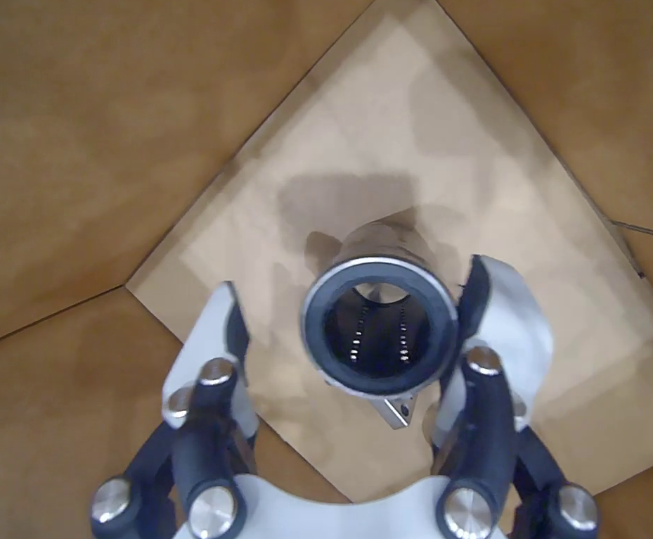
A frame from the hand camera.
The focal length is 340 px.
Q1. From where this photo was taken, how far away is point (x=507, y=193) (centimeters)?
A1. about 14.9 centimeters

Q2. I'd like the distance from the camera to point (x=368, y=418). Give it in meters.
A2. about 0.197 meters

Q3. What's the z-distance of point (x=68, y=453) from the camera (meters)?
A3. about 0.128 meters

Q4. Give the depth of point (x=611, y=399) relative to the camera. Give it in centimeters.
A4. about 16.5 centimeters

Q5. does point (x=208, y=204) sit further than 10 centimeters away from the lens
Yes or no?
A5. yes

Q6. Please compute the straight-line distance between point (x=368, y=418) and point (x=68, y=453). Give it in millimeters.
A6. about 143 millimeters

